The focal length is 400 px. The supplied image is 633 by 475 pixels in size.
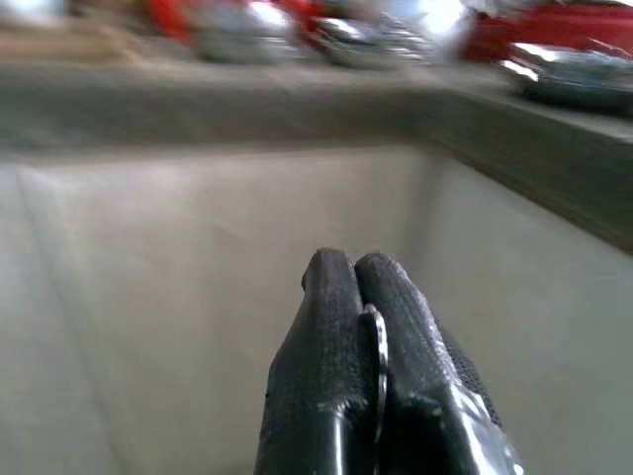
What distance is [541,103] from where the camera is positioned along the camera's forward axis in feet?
1.504

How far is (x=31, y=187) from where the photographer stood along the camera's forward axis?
0.427 m

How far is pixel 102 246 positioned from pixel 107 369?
0.208m

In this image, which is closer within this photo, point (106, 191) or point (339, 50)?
point (106, 191)

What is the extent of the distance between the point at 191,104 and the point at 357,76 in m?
0.216

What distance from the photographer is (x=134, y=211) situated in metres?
0.473

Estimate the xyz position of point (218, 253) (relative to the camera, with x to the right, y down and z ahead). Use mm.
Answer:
(-131, 28, 536)

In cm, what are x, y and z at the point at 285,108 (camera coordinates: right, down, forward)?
(-3.6, -14.5, 46.9)

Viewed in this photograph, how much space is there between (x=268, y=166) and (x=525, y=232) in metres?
0.317

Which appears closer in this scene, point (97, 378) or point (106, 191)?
point (106, 191)

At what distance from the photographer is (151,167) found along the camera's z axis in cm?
45.5

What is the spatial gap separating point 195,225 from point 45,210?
0.160 metres

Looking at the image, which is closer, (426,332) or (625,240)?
(426,332)

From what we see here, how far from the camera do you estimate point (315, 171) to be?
0.522 meters

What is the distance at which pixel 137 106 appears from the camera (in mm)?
419

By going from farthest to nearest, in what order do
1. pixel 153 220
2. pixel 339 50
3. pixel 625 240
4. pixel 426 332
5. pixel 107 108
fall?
pixel 339 50 → pixel 153 220 → pixel 107 108 → pixel 625 240 → pixel 426 332

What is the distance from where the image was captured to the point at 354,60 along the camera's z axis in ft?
1.828

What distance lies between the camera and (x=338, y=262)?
0.090 metres

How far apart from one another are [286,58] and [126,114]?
0.678 ft

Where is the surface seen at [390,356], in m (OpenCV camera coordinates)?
(0.012, 0.019, 0.063)

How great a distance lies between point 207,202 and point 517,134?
36.9cm

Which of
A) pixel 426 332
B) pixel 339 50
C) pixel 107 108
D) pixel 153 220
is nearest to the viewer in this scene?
pixel 426 332

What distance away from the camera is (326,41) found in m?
0.588
